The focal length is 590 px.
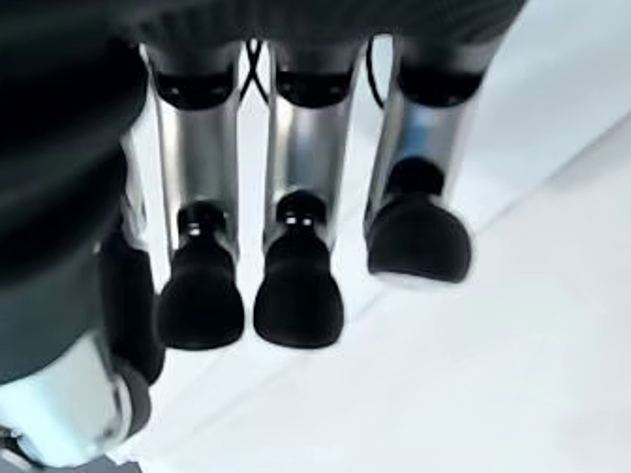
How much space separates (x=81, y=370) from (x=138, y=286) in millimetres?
44

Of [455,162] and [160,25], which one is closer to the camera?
[160,25]

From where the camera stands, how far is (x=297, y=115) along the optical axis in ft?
0.433

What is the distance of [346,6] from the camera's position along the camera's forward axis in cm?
7.0

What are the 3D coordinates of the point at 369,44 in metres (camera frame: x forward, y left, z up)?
(0.137, -0.010, 0.040)

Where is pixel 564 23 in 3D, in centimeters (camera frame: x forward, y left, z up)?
(11.3, -4.1, 3.5)

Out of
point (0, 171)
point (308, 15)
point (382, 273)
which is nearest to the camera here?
point (0, 171)

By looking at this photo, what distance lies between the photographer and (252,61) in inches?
6.40

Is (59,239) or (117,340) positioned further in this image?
(117,340)

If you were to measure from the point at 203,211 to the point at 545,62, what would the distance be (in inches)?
2.88

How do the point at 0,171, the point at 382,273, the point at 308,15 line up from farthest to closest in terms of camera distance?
the point at 382,273, the point at 308,15, the point at 0,171

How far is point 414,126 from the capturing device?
0.428 ft

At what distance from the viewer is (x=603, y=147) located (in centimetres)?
12.0

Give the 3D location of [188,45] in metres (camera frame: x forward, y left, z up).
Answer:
(0.073, 0.015, 0.022)

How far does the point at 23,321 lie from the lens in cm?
5.9

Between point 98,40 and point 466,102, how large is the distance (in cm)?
8.7

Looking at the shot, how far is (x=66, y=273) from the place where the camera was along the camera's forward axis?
6.1 cm

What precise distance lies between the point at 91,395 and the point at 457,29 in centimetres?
7.8

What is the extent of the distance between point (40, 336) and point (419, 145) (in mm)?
91

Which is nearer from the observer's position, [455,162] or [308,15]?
[308,15]

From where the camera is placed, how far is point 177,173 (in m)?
0.138

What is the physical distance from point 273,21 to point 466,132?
0.238ft

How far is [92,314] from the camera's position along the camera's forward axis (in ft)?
0.264
